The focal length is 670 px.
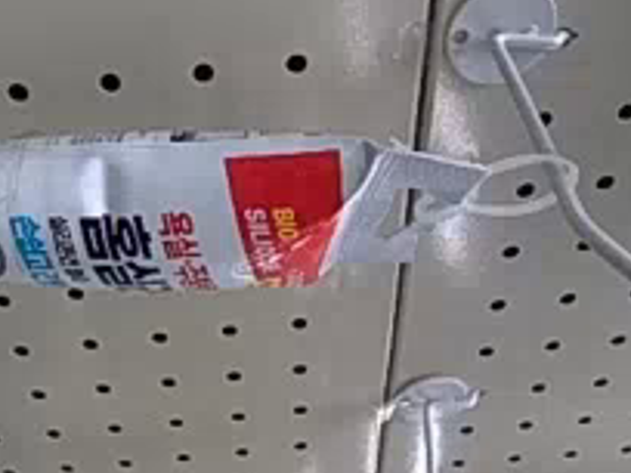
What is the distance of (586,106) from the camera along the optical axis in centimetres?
23.9

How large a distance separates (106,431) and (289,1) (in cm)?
21.5

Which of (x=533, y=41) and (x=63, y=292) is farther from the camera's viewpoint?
(x=63, y=292)

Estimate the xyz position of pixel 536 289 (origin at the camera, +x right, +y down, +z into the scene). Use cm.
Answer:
(8.8, 2.1, 29.2)

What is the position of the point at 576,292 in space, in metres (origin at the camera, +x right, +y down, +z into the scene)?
(0.106, 0.023, 0.297)

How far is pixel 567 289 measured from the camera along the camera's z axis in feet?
0.97

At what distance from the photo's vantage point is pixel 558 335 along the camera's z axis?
12.33 inches

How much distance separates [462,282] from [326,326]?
0.188 ft

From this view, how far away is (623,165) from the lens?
25.8cm

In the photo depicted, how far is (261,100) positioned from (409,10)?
0.05m

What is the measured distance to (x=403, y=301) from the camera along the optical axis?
0.932 feet

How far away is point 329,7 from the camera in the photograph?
0.653ft

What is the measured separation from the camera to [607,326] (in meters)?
0.31

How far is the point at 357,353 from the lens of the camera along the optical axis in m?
0.30

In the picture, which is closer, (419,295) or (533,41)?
(533,41)

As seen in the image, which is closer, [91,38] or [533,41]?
[91,38]

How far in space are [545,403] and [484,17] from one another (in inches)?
8.20

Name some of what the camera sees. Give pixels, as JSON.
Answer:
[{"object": "white hook", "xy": [567, 180]}]
